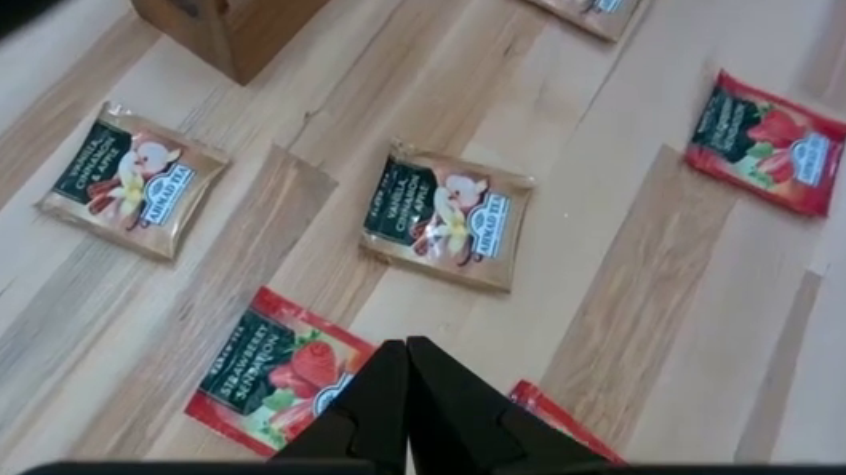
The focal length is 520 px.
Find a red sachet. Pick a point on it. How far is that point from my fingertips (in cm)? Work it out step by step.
Where the fingertips would meet: at (409, 365), depth ~ 11.0 cm
Red sachet: at (765, 146), depth ~ 27.3 cm
Forward = object depth - fingertip depth = 27.3 - 11.0 = 16.3 cm
Right of the fingertips ~ 20.5 cm
Down from the fingertips ~ -8.7 cm
Distance = sqrt(forward**2 + right**2 + down**2) = sqrt(16.3**2 + 20.5**2 + (-8.7)**2) = 27.6 cm
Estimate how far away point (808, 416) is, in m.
0.238
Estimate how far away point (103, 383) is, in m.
0.231
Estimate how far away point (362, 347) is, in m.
0.238
